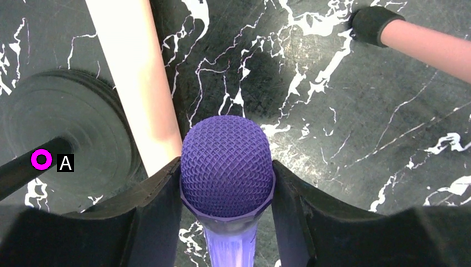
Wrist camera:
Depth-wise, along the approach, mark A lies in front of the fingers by 0.7 cm.
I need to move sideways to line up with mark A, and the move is 12.5 cm left.
